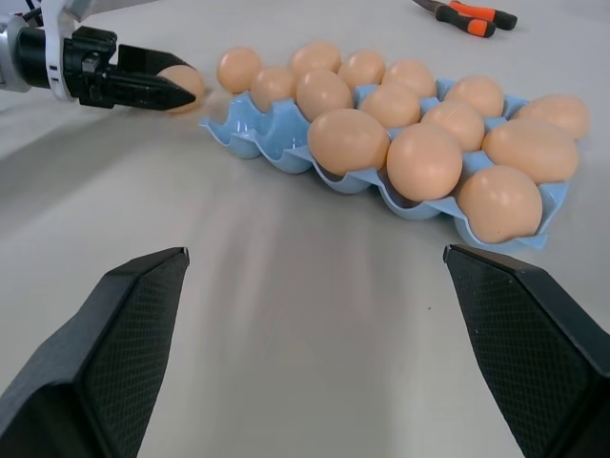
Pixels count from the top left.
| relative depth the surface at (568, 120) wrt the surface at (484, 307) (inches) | 6.2 |
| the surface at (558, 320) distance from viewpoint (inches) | 2.5 |
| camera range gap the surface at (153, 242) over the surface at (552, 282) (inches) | 6.3 |
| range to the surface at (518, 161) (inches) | 8.6 |
